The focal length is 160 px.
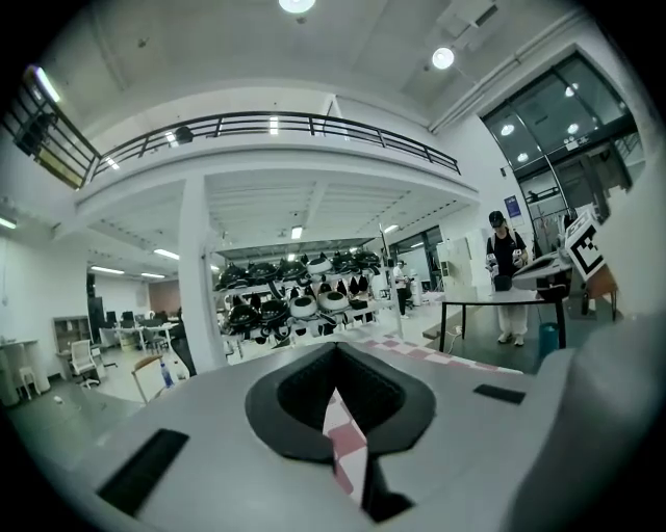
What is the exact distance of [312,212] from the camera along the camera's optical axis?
9.261 ft

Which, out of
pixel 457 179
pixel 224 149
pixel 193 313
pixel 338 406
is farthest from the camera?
pixel 457 179

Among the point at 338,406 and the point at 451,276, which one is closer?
the point at 338,406

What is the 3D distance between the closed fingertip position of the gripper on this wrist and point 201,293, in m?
1.538

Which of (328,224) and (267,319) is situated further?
(328,224)

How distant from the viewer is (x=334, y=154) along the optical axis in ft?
5.577

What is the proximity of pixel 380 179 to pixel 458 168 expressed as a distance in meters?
3.252

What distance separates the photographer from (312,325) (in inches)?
55.56

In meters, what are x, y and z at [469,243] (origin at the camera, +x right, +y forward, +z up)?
(3.353, 3.212, 0.531)

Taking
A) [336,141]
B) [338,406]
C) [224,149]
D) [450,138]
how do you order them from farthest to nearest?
[450,138] > [336,141] > [224,149] > [338,406]

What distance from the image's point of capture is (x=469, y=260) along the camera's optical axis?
317.4cm

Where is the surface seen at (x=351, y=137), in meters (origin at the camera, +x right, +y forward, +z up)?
(0.259, 2.132, 2.060)

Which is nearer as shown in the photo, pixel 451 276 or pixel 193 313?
pixel 193 313

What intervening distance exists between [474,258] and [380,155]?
334.6 centimetres

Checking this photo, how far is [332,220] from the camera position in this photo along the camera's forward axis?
149.70 inches

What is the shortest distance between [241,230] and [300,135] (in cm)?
251.4

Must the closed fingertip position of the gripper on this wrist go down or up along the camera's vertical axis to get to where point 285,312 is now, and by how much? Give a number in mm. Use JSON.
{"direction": "down", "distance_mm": 423}

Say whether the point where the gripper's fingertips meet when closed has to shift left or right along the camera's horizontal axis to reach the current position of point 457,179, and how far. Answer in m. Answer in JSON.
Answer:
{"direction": "right", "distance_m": 2.472}

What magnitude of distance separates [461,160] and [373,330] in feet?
16.042

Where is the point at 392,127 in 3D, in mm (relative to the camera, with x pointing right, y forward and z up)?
(1287, 2738, 3085)

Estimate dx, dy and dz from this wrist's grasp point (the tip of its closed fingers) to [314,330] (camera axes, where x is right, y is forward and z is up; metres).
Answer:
(-0.196, 1.277, -0.559)

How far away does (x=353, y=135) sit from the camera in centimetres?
210.6

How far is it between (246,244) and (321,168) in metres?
1.155

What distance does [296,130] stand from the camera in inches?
71.87

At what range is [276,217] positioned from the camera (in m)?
3.064

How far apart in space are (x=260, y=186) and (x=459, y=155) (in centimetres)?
500.7

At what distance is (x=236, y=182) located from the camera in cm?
147.7
